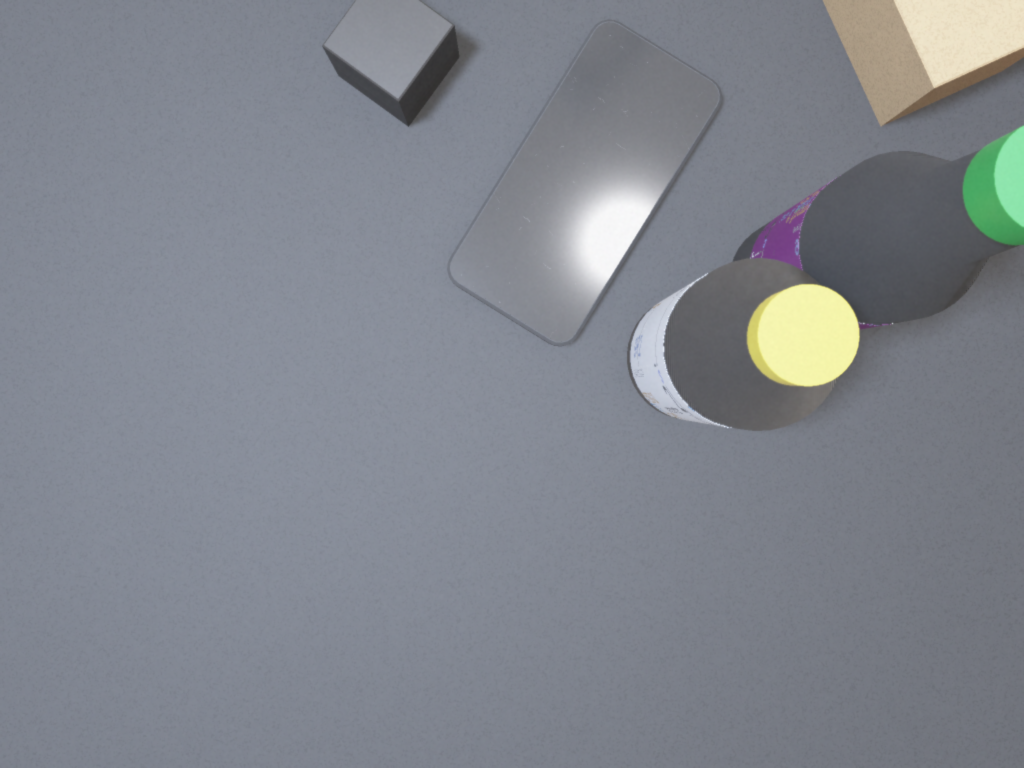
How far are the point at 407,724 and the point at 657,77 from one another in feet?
1.12

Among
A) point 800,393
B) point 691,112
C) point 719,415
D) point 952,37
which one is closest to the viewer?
point 800,393

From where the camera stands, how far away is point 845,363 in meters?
0.28

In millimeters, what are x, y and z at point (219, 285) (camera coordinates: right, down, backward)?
(-146, -49, -474)

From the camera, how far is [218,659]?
47.2 cm

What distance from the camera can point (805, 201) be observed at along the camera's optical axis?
374 mm

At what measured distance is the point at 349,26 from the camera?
431 mm

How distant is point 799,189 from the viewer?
47.4cm

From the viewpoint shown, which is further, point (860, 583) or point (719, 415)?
point (860, 583)

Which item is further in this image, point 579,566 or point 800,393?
point 579,566

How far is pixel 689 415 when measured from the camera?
38.7cm

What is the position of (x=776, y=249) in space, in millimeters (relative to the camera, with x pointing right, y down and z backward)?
(108, -55, -389)

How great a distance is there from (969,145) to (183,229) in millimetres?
394

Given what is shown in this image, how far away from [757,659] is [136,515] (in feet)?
1.04

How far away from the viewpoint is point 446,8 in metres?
0.47

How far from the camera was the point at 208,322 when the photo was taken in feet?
1.55

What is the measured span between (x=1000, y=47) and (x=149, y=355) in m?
0.42
